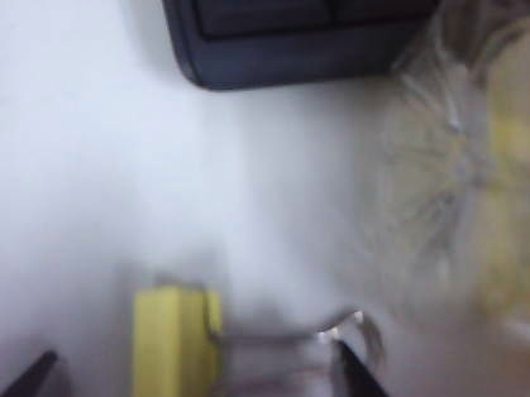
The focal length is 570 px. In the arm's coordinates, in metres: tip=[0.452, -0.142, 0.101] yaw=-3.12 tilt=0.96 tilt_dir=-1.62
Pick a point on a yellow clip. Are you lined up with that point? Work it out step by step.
Yellow clip: pixel (176, 355)
Where the gripper would land, going straight down: (196, 365)
Error right in the picture ~ -0.003 m
Error up in the picture ~ 0.002 m
Picture right, in the arm's axes = (cos(yaw), sin(yaw)) = (cos(-3.12), sin(-3.12)) = (-1.000, -0.022)
Picture up, in the arm's axes = (-sin(yaw), cos(yaw)) = (0.022, -1.000)
Move = error right * picture right + error up * picture up = -0.003 * (-1.000, -0.022) + 0.002 * (0.022, -1.000) = (0.003, -0.002) m
Goal = tip + move = (0.452, -0.142) + (0.003, -0.002) = (0.455, -0.144) m
Length of the move = sqrt(0.003**2 + (-0.002)**2) = 0.004 m
Lined up (within 0.02 m)? 0.004 < 0.02, so yes
